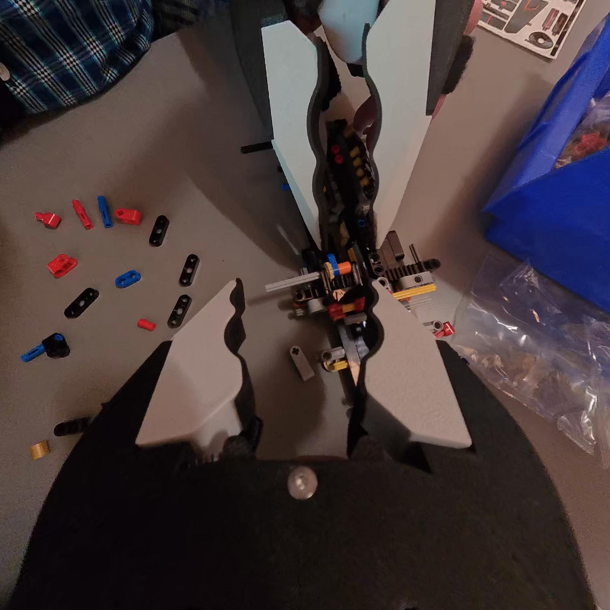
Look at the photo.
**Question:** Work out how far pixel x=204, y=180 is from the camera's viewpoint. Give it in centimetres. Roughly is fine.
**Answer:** 20

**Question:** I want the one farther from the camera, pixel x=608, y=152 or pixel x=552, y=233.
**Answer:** pixel x=552, y=233

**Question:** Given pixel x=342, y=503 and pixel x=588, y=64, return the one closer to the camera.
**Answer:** pixel x=342, y=503

